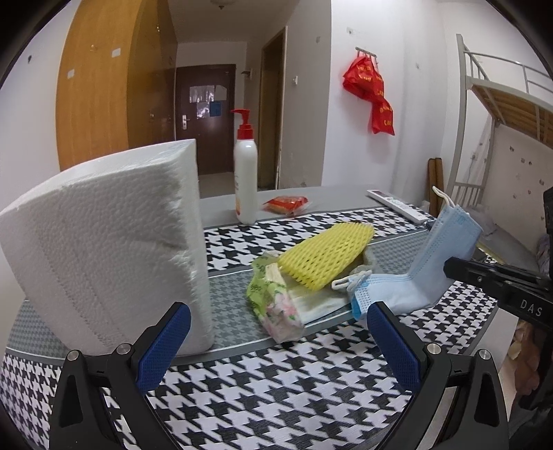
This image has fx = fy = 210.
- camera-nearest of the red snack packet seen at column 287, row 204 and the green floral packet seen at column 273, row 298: the green floral packet
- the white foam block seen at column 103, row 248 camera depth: 3.6 inches
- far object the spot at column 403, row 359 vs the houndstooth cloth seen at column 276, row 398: the houndstooth cloth seen at column 276, row 398
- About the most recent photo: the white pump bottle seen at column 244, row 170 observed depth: 12.8 inches
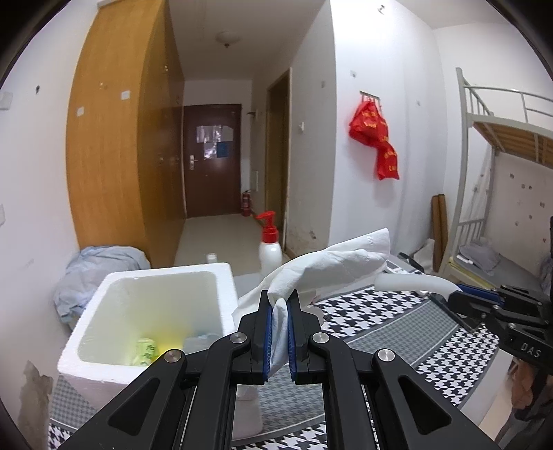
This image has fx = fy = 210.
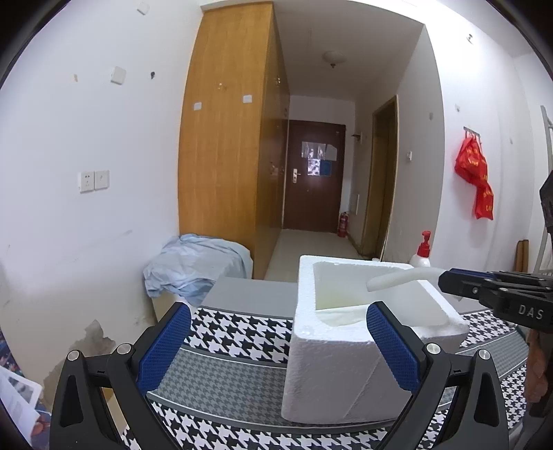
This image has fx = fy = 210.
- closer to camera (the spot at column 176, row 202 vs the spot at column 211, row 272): the spot at column 211, row 272
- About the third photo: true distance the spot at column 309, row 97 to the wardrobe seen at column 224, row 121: 114.2 inches
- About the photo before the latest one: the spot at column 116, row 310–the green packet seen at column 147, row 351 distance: 3.0 inches
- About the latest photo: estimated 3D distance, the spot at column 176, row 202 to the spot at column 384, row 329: 61.3 inches
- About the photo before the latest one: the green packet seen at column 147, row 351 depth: 8.9 inches
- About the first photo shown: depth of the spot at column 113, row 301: 4.3 inches
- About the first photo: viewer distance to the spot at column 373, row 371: 5.9 inches
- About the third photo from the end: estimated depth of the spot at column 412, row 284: 6.8 inches
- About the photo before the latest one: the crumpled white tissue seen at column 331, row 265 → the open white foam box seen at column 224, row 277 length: 6.1 inches
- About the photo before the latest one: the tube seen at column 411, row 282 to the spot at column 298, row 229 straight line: 74.2 inches
